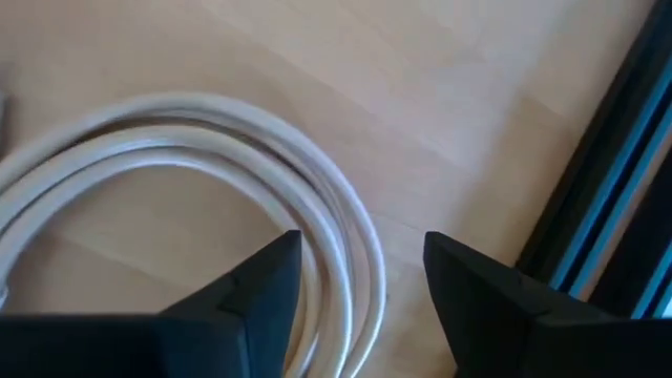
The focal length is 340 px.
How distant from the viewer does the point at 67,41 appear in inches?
4.04

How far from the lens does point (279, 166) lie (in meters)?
0.114

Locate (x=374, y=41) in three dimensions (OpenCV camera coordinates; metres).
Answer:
(0.014, -0.053, 0.124)

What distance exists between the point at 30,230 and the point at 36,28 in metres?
0.060

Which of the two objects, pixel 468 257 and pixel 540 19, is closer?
pixel 468 257

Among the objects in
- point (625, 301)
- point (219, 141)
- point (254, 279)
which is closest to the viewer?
point (254, 279)

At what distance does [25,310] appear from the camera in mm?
110

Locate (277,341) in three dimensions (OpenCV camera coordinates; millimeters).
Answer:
(-13, 35, 78)

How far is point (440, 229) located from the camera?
0.141 meters

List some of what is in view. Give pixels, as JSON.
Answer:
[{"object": "white cable coil", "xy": [189, 147]}]

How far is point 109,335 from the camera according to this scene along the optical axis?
33 mm

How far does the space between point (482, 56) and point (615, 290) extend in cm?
12.0

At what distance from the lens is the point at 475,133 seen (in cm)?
13.9

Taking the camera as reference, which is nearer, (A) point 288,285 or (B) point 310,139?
(A) point 288,285

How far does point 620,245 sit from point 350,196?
129mm

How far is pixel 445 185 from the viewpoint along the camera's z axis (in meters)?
0.139

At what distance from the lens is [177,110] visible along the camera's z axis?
0.106 m

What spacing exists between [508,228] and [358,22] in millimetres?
106
